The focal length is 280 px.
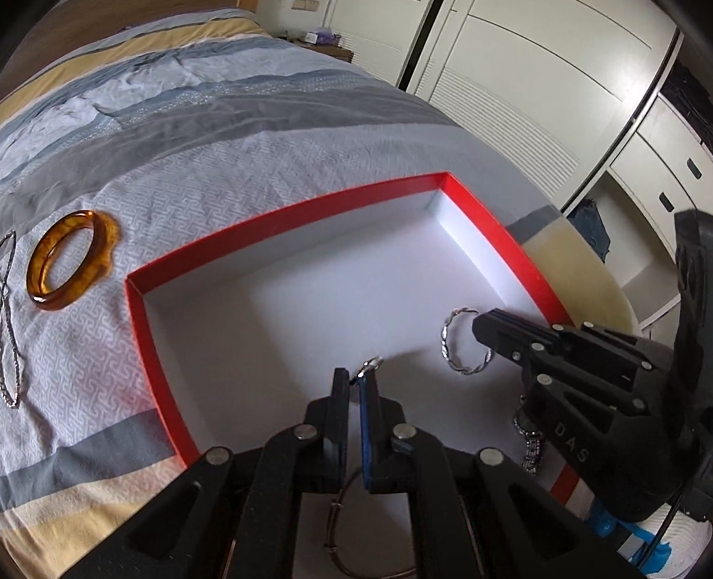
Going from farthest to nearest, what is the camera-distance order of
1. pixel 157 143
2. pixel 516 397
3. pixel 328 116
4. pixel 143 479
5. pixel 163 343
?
pixel 328 116 > pixel 157 143 > pixel 516 397 > pixel 163 343 > pixel 143 479

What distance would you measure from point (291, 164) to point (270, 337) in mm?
140

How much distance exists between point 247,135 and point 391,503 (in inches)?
11.13

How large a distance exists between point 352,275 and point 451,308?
2.56 inches

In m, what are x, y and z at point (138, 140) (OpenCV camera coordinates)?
(-0.210, -0.148, 0.184)

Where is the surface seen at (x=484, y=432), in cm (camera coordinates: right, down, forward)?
(7.1, 7.8, 13.1)

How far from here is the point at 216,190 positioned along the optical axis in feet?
0.543

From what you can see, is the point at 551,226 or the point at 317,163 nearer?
the point at 317,163

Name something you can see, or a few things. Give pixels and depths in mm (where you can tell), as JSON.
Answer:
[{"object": "amber bangle", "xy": [71, 260]}, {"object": "bed", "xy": [267, 145], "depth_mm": 208}, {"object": "small ring", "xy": [370, 364]}]

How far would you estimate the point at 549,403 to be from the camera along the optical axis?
0.083m

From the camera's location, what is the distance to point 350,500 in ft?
0.320

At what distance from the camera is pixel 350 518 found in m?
0.093

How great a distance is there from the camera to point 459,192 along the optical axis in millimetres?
181

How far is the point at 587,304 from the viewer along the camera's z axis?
21.7 cm

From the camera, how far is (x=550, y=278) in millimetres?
218

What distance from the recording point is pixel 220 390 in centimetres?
10.9

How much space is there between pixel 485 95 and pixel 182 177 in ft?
3.708

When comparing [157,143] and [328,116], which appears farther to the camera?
[328,116]
